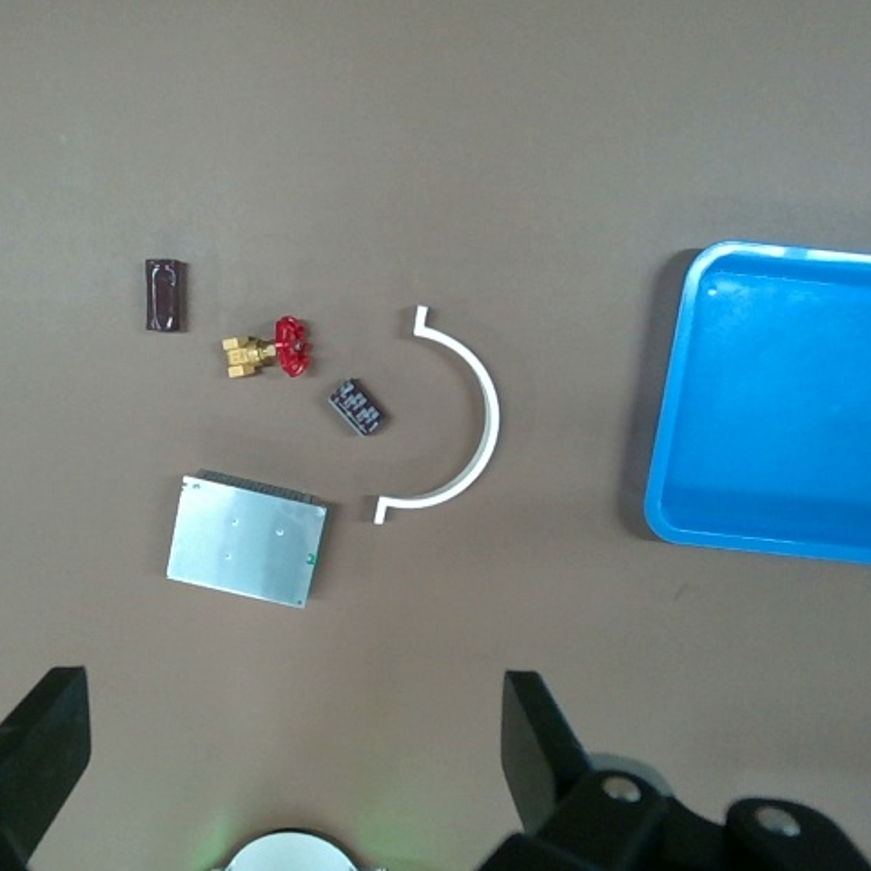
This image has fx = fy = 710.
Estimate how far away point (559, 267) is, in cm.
61.7
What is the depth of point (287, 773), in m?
0.715
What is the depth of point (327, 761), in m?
0.711
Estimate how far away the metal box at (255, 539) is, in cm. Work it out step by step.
Physical size ≈ 13.0 cm
Edge pixels: (176, 521), (317, 553)
Size in pixels = √((317 − 176)² + (553 − 521)²) = 145 px
Distance from the camera = focal length × physical size / size in pixels = 710 × 13.0 / 145 = 63.7 cm
